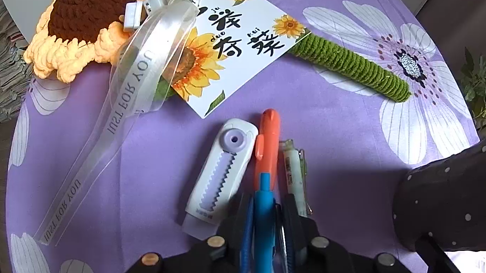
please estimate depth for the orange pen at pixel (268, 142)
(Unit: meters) 0.135 meters
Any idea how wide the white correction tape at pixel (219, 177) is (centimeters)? 2.4 centimeters
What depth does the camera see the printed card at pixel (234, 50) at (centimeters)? 13.7 centimeters
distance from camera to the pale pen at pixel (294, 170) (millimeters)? 135 millimeters
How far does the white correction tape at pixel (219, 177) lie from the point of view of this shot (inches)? 4.8 inches
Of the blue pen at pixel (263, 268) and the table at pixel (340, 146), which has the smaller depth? The blue pen
